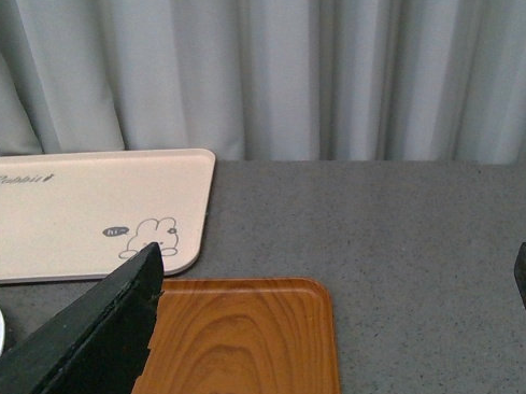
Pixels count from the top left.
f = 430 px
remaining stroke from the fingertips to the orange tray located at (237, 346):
17.8 centimeters
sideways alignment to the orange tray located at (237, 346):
6.2 centimeters left
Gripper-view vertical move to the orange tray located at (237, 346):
Down
